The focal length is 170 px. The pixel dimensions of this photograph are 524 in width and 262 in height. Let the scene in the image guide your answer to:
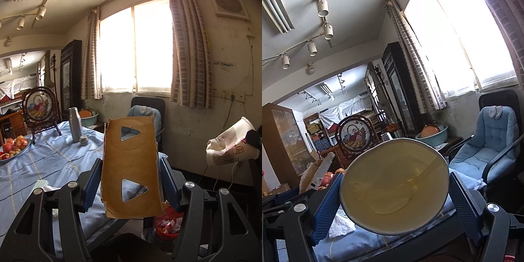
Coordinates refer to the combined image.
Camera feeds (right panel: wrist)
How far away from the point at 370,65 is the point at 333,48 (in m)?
1.52

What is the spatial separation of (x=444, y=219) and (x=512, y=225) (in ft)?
1.12

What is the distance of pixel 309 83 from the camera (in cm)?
258.4

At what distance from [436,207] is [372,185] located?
48 millimetres

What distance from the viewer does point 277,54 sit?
5.420 ft

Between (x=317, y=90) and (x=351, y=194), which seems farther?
(x=317, y=90)

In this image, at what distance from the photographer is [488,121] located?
1.04 meters

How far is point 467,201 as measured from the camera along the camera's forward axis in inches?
3.21

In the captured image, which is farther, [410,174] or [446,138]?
[446,138]

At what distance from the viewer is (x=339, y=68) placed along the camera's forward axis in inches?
104.64

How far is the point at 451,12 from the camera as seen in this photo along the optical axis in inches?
39.99

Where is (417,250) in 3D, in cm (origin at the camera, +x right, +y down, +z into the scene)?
(6.3, 31.3, 35.4)

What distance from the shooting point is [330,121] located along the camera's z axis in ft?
14.64

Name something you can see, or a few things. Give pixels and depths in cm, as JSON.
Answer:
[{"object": "crumpled paper cup", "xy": [393, 186], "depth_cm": 11.8}]

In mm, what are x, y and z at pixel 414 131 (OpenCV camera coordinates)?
(303, 2, 2309)

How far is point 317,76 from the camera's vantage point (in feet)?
8.48

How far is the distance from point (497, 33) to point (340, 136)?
1.21 m

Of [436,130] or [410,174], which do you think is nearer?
[410,174]
